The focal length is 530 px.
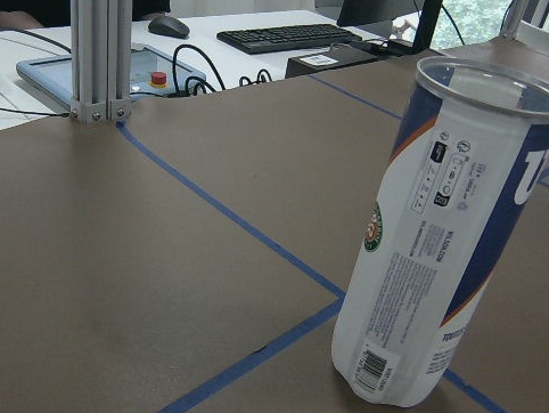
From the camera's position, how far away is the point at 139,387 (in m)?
0.332

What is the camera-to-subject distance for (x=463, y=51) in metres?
1.222

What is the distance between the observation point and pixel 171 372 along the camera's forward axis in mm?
346

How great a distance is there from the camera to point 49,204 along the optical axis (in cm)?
47.3

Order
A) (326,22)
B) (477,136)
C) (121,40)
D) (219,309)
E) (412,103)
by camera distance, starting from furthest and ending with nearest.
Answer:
(326,22)
(121,40)
(219,309)
(412,103)
(477,136)

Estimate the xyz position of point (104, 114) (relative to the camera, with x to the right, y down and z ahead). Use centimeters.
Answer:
(-20.4, -11.0, 62.0)

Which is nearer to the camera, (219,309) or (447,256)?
(447,256)

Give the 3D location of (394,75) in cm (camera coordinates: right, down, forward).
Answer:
(22.1, -24.0, 98.3)

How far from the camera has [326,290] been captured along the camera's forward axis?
44.3 centimetres

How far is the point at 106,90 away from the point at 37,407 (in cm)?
39.8

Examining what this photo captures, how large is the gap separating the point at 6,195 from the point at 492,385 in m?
0.432

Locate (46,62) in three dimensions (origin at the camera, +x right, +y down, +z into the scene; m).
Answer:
(-0.429, -0.271, 0.964)

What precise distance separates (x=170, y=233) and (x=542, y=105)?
31.2 centimetres

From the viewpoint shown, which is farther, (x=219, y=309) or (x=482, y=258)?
(x=219, y=309)

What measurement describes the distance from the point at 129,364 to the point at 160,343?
27mm

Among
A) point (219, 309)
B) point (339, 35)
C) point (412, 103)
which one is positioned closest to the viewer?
point (412, 103)

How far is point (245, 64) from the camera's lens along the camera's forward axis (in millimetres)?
1233

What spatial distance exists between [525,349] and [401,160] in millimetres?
236

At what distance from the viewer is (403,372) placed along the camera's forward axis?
32.7 centimetres

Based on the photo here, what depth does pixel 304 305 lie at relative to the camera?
422mm

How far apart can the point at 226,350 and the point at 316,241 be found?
6.41 inches

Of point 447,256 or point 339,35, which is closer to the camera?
point 447,256

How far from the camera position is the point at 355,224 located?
536mm
